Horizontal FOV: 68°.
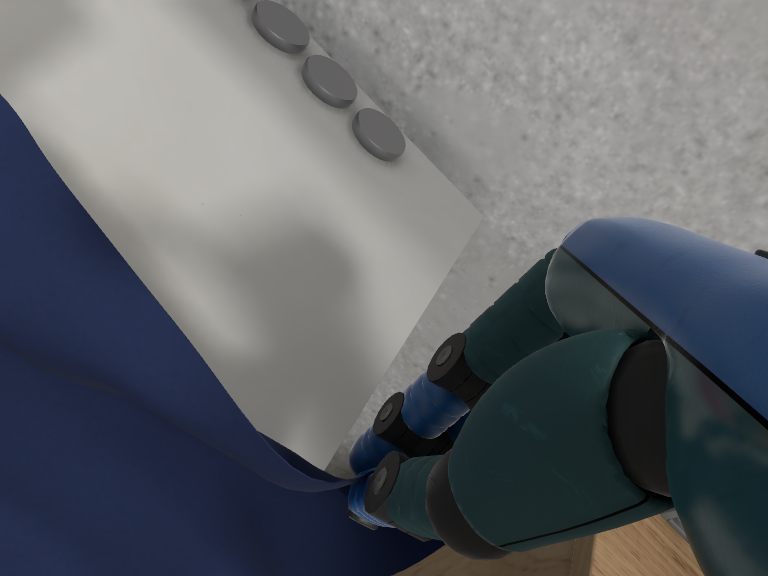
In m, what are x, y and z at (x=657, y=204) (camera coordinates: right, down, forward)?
(0.264, -0.081, 0.551)

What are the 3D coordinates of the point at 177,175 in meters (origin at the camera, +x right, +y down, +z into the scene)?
(-0.133, -0.072, 0.367)

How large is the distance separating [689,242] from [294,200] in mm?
351

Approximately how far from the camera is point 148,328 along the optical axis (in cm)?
15.2

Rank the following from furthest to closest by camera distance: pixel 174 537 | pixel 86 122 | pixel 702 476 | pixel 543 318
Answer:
pixel 86 122 > pixel 174 537 > pixel 543 318 > pixel 702 476

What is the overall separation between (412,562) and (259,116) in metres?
0.373

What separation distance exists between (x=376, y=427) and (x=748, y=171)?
49.3 cm

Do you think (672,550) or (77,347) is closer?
(77,347)

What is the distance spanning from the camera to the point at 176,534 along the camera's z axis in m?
0.250

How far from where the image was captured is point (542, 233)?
2.014ft

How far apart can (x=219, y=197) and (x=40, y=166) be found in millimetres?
221

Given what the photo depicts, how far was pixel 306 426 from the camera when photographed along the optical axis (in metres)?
0.330

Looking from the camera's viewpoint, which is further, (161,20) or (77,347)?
(161,20)

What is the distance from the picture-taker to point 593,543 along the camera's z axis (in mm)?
432

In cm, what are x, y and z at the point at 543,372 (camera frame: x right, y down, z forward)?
(2.5, 1.3, 8.9)

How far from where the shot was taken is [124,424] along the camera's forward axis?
234mm

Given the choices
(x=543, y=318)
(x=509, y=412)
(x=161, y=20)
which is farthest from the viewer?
(x=161, y=20)

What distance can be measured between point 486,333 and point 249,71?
0.403m

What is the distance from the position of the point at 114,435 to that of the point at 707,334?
0.231m

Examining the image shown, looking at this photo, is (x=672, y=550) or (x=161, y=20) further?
(x=672, y=550)

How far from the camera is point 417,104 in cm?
59.5

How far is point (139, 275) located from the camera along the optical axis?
12.39 inches

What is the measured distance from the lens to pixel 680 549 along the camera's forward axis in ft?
1.621
